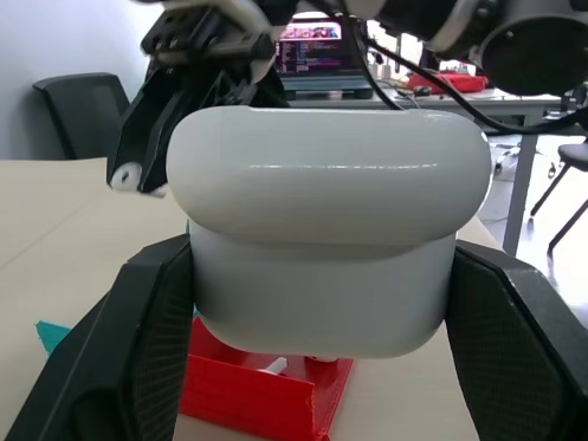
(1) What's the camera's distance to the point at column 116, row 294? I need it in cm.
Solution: 7.1
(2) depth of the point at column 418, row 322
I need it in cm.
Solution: 8.8
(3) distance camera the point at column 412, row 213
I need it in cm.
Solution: 7.7
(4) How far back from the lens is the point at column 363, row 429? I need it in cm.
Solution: 21.9
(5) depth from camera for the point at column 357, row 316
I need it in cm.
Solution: 8.9
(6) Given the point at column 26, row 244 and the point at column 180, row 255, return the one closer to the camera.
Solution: point at column 180, row 255
